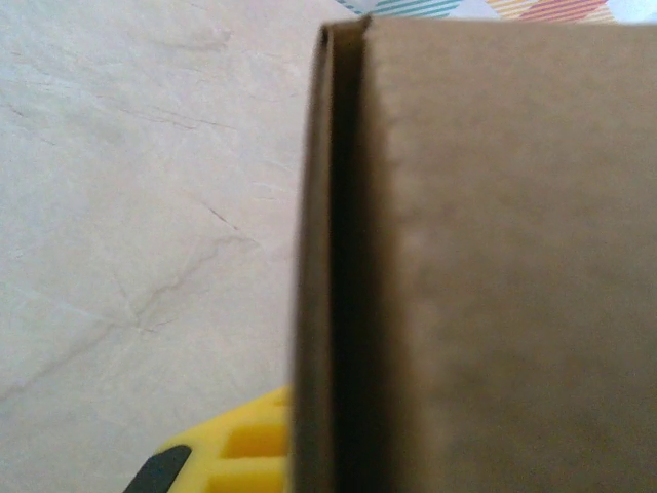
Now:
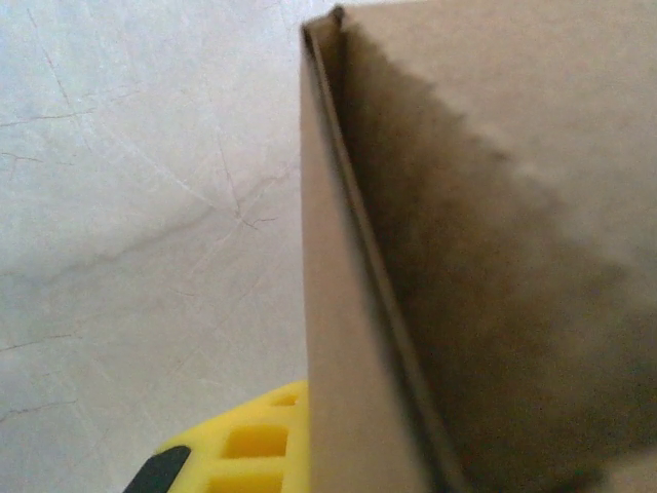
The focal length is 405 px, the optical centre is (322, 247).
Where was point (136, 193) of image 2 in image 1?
[40, 329]
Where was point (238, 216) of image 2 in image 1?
[138, 326]
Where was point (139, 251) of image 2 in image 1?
[47, 376]
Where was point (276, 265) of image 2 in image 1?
[181, 359]
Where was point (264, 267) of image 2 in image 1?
[169, 363]
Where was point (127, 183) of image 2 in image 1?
[31, 322]
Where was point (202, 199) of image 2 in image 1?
[102, 320]
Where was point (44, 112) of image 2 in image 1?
out of view
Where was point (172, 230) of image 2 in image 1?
[77, 351]
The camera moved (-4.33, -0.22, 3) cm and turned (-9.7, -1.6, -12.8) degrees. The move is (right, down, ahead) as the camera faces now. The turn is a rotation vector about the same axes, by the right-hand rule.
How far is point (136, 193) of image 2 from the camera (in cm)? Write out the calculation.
In image 1: (40, 329)
Lens distortion: small
Corrected for the turn = (40, 329) rotated by (9.7, 1.6, 12.8) degrees = (55, 198)
Disparity in x = 55 - 136 = -81 px
Pixels from centre = 55 - 322 = -267 px
Depth = (focal length × move right - pixels from centre × move ahead) / disparity = (405 × (-4.33) - (-267) × 3) / (-81) = (-1753.65 - (-801)) / (-81) = -952.65 / (-81) = 11.8 cm
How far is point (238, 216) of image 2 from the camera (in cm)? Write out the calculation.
In image 1: (138, 326)
Lens distortion: small
Corrected for the turn = (138, 326) rotated by (9.7, 1.6, 12.8) degrees = (148, 216)
Disparity in x = 148 - 238 = -90 px
Pixels from centre = 148 - 322 = -174 px
Depth = (focal length × move right - pixels from centre × move ahead) / disparity = (405 × (-4.33) - (-174) × 3) / (-90) = (-1753.65 - (-522)) / (-90) = -1231.65 / (-90) = 13.7 cm
